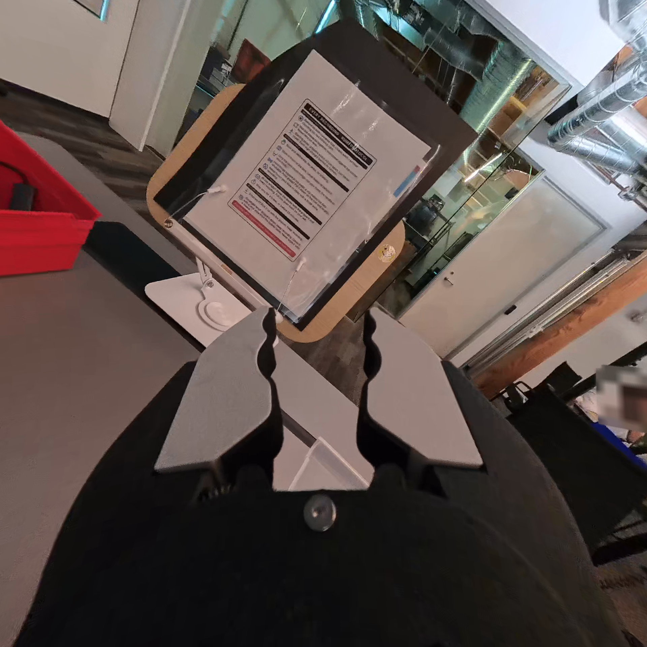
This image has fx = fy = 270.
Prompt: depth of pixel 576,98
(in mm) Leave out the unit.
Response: 2318

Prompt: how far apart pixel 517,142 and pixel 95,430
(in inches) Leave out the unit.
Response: 150.8

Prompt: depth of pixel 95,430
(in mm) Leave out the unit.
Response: 280

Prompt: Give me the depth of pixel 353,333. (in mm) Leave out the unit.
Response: 2733

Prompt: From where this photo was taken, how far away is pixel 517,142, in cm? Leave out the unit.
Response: 274.4

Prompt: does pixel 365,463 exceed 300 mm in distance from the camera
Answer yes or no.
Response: yes

